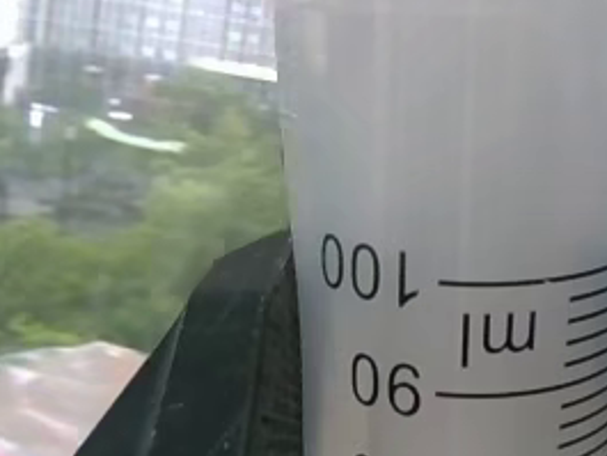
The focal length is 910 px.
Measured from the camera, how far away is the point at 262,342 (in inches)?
2.93

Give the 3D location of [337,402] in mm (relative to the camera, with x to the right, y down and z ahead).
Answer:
(3, 16, 81)

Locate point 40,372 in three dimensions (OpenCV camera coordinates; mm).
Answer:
(-147, 81, 515)

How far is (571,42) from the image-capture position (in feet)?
0.224

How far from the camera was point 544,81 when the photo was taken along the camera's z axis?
2.70 inches

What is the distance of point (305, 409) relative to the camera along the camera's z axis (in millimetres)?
86

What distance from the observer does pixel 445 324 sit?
0.073 m

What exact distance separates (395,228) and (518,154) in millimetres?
12

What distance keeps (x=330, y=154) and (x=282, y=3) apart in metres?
0.014

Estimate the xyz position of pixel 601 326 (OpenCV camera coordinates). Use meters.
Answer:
(0.026, 0.009, 0.077)

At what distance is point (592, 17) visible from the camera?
0.068 metres

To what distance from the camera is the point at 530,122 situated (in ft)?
0.227

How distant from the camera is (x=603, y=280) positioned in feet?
0.247

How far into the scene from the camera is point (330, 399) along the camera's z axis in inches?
3.23
